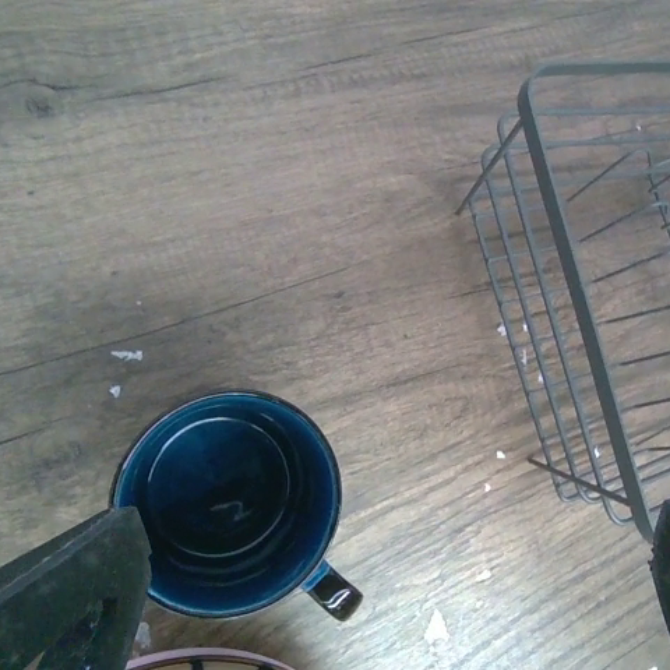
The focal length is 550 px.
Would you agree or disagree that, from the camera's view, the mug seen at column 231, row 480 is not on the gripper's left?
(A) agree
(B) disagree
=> B
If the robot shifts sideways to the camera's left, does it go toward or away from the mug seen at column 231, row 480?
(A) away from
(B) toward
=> B
